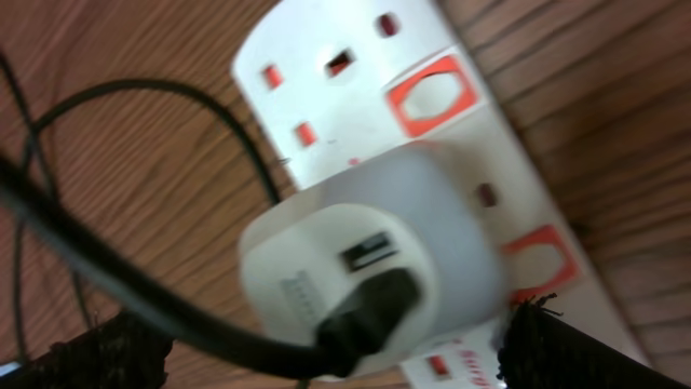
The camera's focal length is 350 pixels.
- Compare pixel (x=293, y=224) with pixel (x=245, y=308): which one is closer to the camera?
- Should be pixel (x=293, y=224).
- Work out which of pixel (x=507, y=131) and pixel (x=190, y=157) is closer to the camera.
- I'd say pixel (x=507, y=131).
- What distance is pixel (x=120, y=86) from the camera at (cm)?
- Depth: 18.0cm.
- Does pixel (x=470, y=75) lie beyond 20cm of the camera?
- no
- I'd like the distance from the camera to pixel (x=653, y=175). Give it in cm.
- About 9.9cm.
